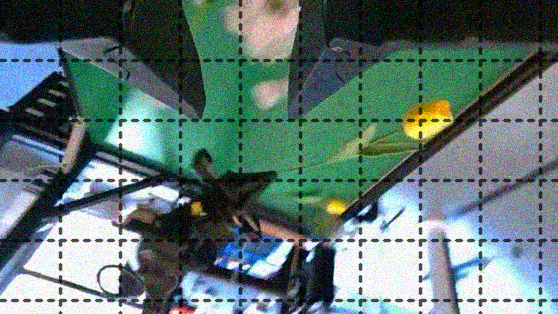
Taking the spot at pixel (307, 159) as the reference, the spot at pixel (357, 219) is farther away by eleven centimetres.
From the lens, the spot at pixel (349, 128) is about fifty-seven centimetres away.
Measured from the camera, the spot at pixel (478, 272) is two hundred sixty-five centimetres away.
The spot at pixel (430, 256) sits two hundred twenty-one centimetres from the camera.
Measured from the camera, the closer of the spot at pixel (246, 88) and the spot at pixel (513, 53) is the spot at pixel (513, 53).
